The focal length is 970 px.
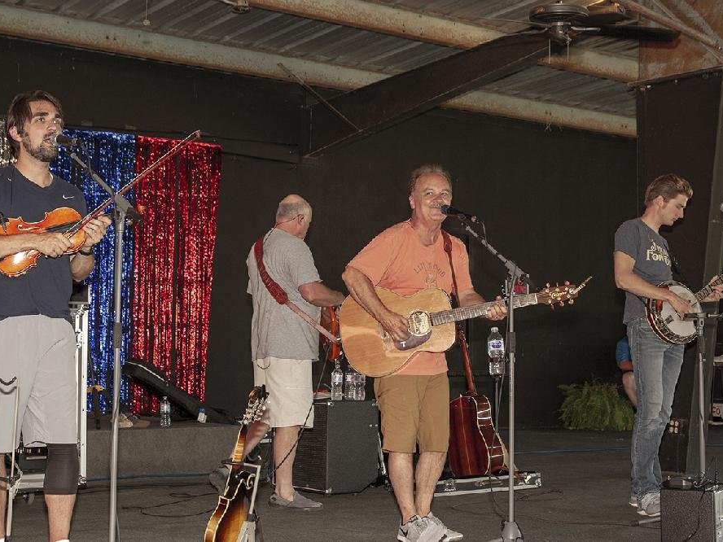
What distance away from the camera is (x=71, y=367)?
388cm

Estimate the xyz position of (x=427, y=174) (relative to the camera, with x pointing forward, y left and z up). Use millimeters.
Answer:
(4868, -333, 484)

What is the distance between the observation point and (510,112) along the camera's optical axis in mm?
12538

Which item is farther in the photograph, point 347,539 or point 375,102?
point 375,102

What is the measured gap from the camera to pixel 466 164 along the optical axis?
12880mm

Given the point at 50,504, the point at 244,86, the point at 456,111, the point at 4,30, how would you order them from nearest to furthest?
the point at 50,504, the point at 4,30, the point at 244,86, the point at 456,111

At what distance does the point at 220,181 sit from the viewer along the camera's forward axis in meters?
10.7

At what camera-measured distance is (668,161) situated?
7.45 m

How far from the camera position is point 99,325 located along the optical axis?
967cm

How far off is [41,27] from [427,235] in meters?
5.75

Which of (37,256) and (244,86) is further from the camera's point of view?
(244,86)

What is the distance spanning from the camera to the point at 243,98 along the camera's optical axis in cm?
1080

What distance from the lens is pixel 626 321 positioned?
596 cm

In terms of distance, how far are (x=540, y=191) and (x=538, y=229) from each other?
533 mm

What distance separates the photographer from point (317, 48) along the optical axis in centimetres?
1063

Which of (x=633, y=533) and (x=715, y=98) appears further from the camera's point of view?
(x=715, y=98)

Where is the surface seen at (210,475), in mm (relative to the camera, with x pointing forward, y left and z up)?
(5403, 841, -1140)

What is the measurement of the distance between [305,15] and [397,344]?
4549 millimetres

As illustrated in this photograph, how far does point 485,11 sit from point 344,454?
15.9ft

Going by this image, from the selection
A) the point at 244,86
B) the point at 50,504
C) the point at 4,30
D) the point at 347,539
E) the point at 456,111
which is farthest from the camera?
the point at 456,111

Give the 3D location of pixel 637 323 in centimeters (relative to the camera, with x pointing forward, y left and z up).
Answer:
(581, -165, -31)

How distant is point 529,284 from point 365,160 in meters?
7.59

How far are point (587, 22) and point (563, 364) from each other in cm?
852
